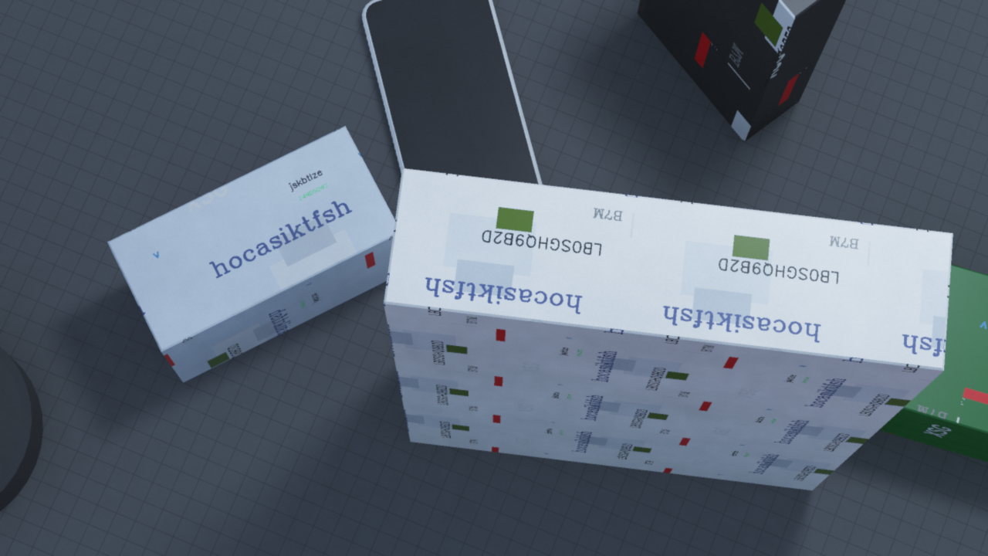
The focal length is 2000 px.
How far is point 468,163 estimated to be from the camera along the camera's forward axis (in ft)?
3.454

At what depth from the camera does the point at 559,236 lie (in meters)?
0.741

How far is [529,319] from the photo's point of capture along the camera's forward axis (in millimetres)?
734

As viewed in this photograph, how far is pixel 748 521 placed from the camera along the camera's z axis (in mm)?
1015

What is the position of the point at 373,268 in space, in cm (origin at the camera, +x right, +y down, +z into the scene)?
(-6.1, -0.5, 100.9)

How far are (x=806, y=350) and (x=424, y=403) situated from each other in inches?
9.36

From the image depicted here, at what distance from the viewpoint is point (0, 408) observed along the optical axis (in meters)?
0.991

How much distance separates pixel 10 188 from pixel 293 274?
0.187 m

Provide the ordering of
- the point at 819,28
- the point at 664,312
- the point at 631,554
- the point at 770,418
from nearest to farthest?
the point at 664,312 → the point at 770,418 → the point at 819,28 → the point at 631,554

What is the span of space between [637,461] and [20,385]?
309 mm

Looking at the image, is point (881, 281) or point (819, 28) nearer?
point (881, 281)

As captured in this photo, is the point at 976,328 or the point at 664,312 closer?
the point at 664,312

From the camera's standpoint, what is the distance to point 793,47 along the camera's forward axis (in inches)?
37.23

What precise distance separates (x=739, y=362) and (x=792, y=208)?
31.3cm

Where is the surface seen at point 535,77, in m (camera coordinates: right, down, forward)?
(0.022, -0.107, 1.074)

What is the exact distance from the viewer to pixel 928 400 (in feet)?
3.179

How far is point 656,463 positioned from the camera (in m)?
0.998
